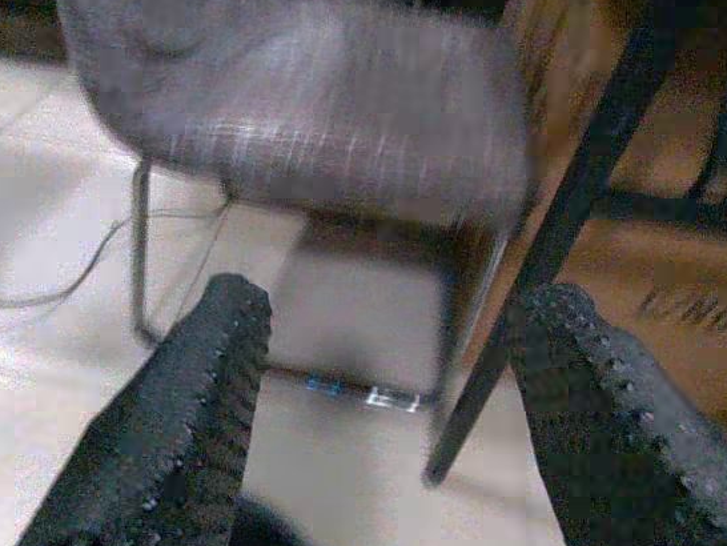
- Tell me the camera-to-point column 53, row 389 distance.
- 804 millimeters
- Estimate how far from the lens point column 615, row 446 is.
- 69 millimeters
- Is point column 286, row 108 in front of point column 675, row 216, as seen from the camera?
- Nope
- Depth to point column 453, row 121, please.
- 595 millimeters
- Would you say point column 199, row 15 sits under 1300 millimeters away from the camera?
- Yep
